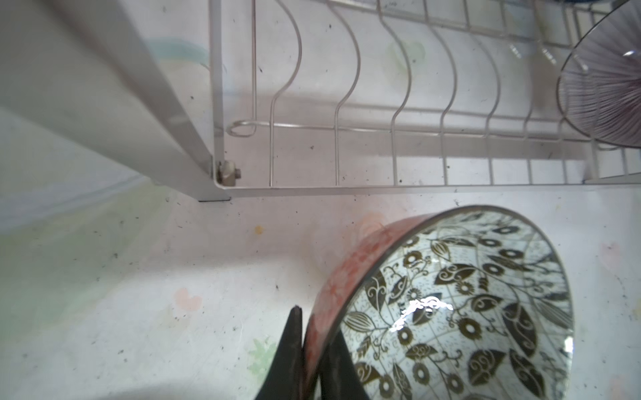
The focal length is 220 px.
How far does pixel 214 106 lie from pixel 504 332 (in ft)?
0.676

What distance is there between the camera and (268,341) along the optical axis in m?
0.152

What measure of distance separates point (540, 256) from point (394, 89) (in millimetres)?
148

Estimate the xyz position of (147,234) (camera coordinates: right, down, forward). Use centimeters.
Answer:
(-10.4, 2.5, 14.2)

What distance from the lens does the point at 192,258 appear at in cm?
14.6

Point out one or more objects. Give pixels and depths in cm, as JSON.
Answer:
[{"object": "floral bowl", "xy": [451, 312], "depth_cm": 12.2}]

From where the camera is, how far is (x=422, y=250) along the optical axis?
115mm

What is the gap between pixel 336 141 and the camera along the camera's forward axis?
174mm

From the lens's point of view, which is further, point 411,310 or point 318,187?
point 318,187

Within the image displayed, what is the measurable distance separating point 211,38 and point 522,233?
0.681 feet

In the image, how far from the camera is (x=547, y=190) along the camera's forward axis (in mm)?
226

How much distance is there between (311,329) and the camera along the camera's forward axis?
0.072 m

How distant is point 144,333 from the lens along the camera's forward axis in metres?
0.135

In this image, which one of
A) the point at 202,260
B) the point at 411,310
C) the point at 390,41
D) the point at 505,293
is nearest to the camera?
the point at 505,293

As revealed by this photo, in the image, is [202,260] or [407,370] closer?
[407,370]

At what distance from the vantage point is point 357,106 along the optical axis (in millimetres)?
181

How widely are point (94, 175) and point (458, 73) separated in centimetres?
29.4

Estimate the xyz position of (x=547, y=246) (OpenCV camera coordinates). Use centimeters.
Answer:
(8.8, 1.9, 8.4)
